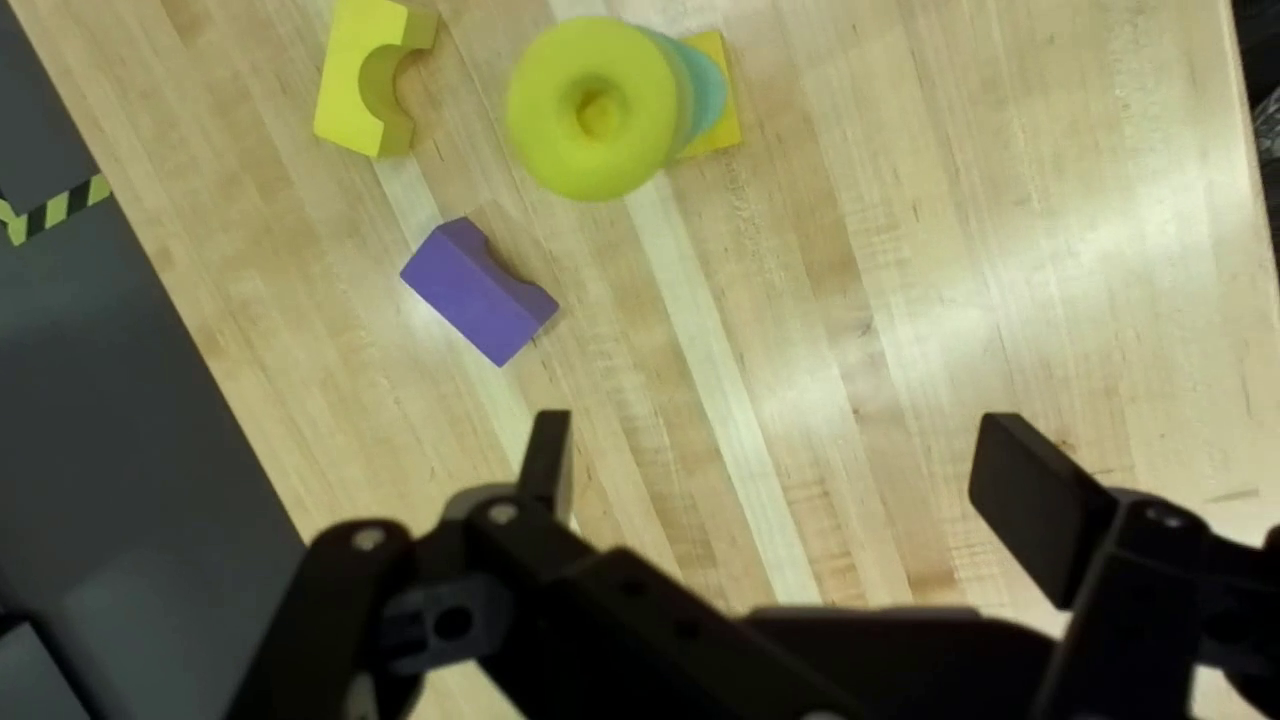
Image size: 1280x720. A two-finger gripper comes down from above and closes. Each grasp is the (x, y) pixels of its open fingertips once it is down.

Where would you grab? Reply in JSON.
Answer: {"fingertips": [[447, 216], [541, 346]]}

